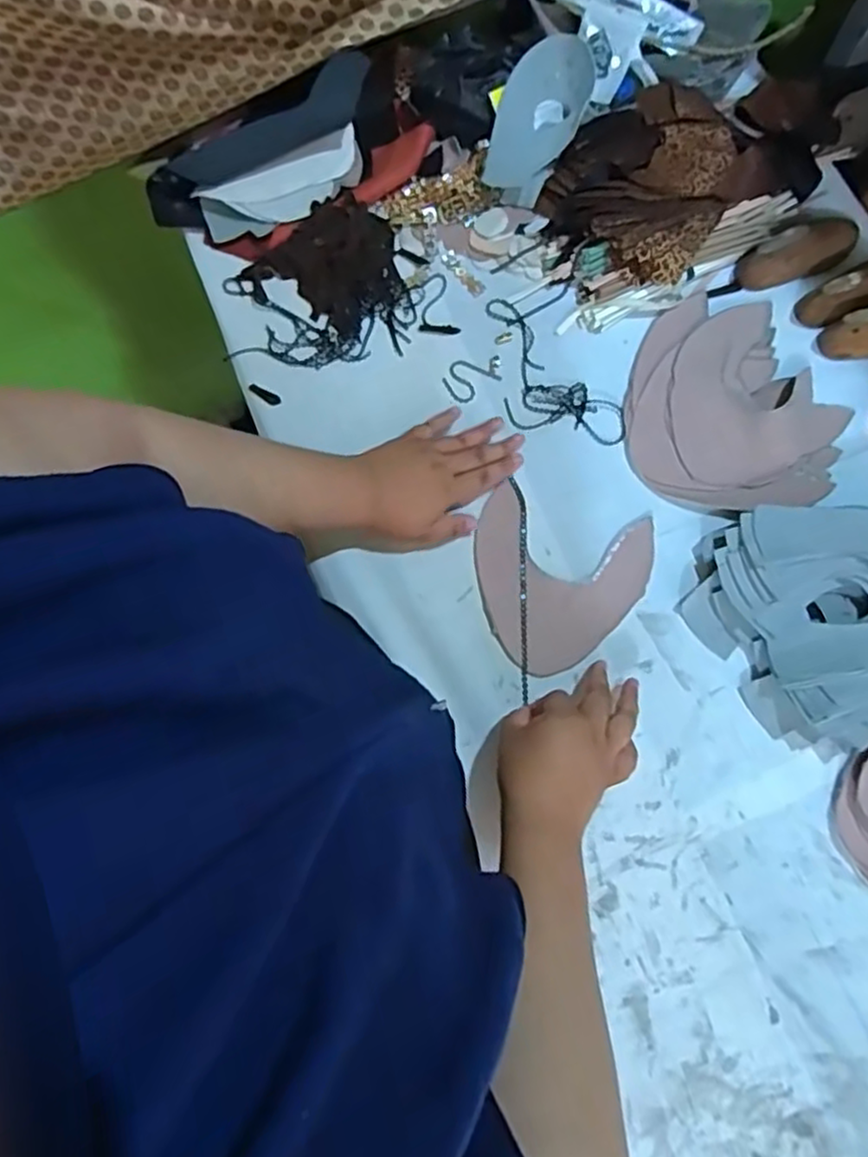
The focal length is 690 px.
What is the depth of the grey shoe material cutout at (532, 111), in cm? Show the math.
Edge pixels: (583, 40), (503, 200)
Actual size ≈ 18.9 cm
Apparent size = √((583 - 503)² + (200 - 40)²) = 179 px
Distance = focal length · actual size / apparent size = 690 · 18.9 / 179 = 72.9 cm
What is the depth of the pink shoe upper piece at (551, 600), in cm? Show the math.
Edge pixels: (514, 485), (515, 666)
Actual size ≈ 16.8 cm
Apparent size = √((515 - 514)² + (666 - 485)²) = 181 px
Distance = focal length · actual size / apparent size = 690 · 16.8 / 181 = 64.0 cm
